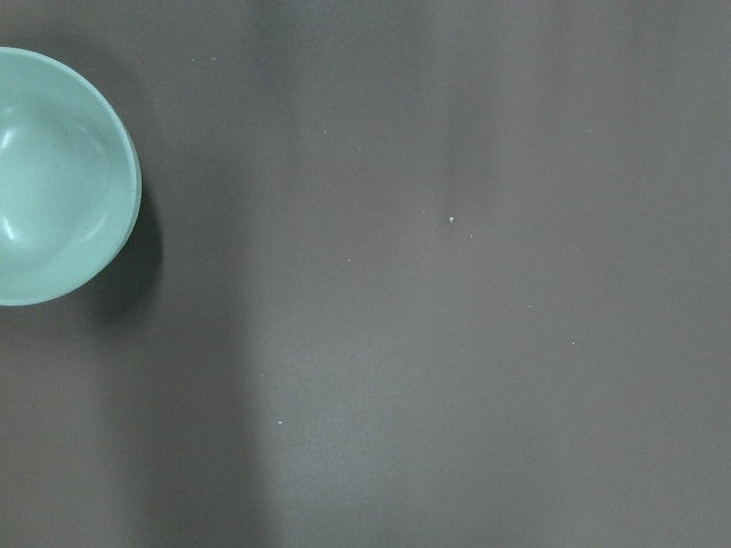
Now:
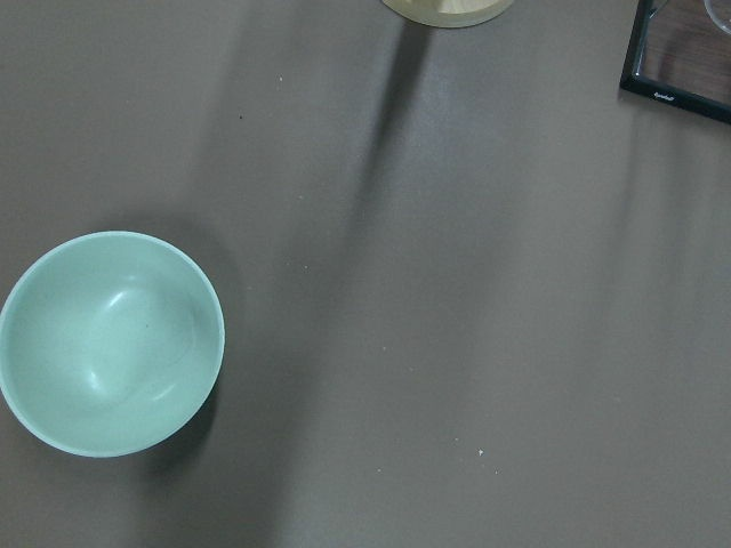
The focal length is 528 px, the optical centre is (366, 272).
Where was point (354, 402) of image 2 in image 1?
[306, 197]
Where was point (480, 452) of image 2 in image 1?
[451, 219]
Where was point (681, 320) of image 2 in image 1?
[653, 24]
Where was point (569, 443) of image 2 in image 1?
[544, 189]
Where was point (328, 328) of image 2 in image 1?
[257, 123]
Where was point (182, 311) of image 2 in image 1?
[88, 140]
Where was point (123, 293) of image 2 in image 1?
[13, 132]
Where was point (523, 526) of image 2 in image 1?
[508, 282]
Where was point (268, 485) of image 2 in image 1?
[239, 300]
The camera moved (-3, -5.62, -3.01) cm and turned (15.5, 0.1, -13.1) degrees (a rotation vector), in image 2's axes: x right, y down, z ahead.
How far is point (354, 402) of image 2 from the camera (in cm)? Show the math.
Same point in image 1: (306, 197)
Lens distortion: small
With the camera's turn undone = (306, 197) rotated by (-15.5, -0.1, 13.1) degrees = (308, 328)
Shift in y = 328 − 402 = -74 px
Pixels from centre = 328 − 272 = 56 px
Depth = (focal length × move down − pixels from centre × move ahead) ÷ shift = (528 × (-5.62) − 56 × (-3.01)) ÷ (-74) = (-2967.36 − (-168.56)) ÷ (-74) = -2798.8 ÷ (-74) = 37.8 cm
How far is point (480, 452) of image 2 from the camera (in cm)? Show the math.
Same point in image 1: (451, 219)
Lens distortion: small
With the camera's turn undone = (451, 219) rotated by (-15.5, -0.1, 13.1) degrees = (445, 383)
Shift in y = 383 − 452 = -69 px
Pixels from centre = 383 − 272 = 111 px
Depth = (focal length × move down − pixels from centre × move ahead) ÷ shift = (528 × (-5.62) − 111 × (-3.01)) ÷ (-69) = (-2967.36 − (-334.11)) ÷ (-69) = -2633.25 ÷ (-69) = 38.2 cm
